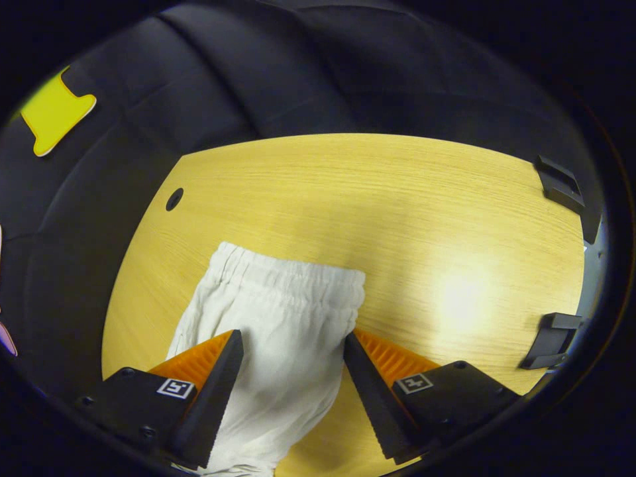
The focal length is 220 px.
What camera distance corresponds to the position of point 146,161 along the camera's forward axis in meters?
0.353

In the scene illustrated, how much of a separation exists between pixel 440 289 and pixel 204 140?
0.635 meters

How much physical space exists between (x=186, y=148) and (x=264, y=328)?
0.570 meters

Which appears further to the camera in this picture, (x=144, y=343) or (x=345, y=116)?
(x=345, y=116)

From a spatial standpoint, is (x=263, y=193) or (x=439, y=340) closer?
(x=439, y=340)

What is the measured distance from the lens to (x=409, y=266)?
0.155 metres

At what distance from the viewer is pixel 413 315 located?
13.7 cm

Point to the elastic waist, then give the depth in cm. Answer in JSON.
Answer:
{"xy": [293, 275], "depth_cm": 17.6}

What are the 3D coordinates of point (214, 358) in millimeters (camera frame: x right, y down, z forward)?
(-57, 78, 93)

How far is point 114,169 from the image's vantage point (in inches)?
10.78

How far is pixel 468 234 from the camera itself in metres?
0.146

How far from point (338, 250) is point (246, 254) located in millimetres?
92

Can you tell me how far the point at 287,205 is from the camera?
0.757 feet

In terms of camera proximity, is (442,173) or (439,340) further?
(442,173)

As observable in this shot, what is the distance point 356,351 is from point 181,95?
2.133ft

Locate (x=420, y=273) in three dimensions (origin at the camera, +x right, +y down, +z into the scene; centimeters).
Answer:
(8.0, 2.9, 14.9)

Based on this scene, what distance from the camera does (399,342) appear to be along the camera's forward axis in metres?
0.131

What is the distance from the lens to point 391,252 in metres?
0.165
